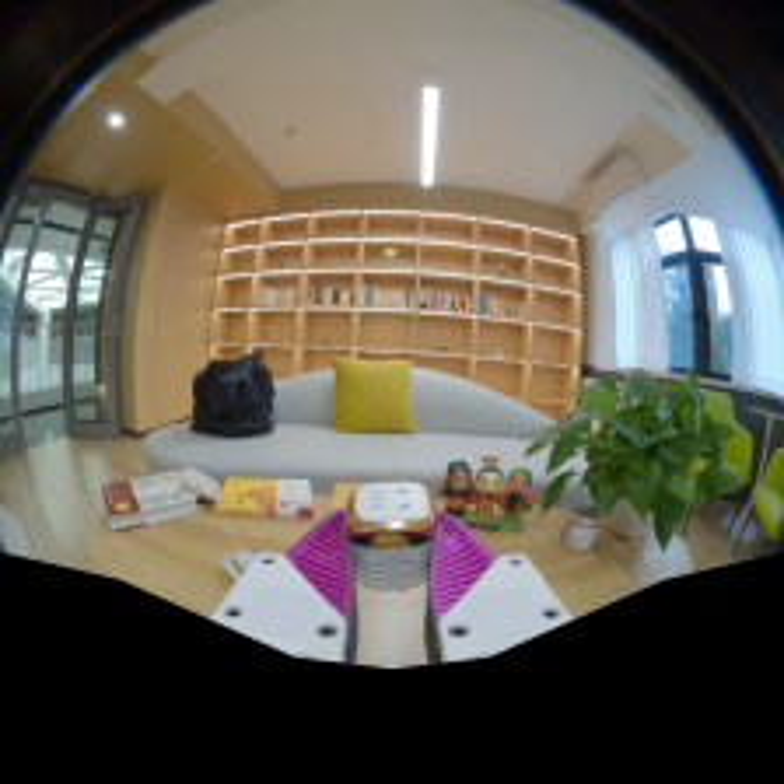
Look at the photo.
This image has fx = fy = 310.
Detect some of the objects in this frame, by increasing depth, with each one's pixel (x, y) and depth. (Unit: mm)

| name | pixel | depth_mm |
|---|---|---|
| small white jar | [582, 526] | 425 |
| colorful figurine | [519, 491] | 530 |
| colorful figurine | [456, 488] | 557 |
| colorful figurine | [488, 502] | 558 |
| yellow book | [253, 495] | 560 |
| black backpack | [229, 397] | 1080 |
| yellow pillow | [369, 393] | 1452 |
| light gray sofa | [456, 418] | 1530 |
| wooden bookshelf | [495, 302] | 2834 |

